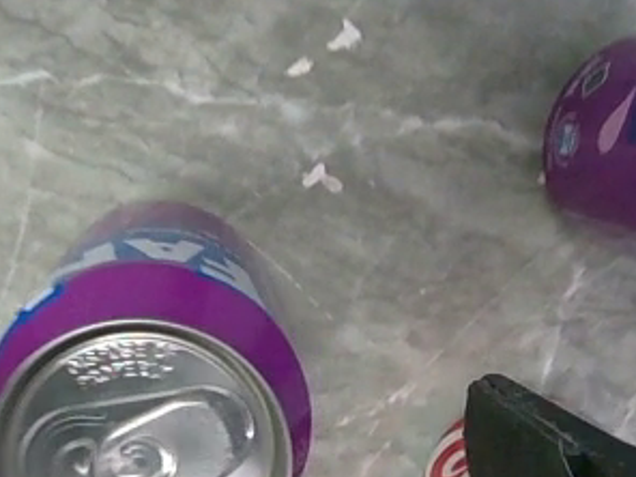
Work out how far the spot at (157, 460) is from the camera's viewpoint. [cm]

~14.4 centimetres

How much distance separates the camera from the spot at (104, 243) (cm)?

~17.4 centimetres

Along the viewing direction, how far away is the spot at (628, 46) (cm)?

~24.4 centimetres

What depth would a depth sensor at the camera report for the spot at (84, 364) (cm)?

~14.0 centimetres

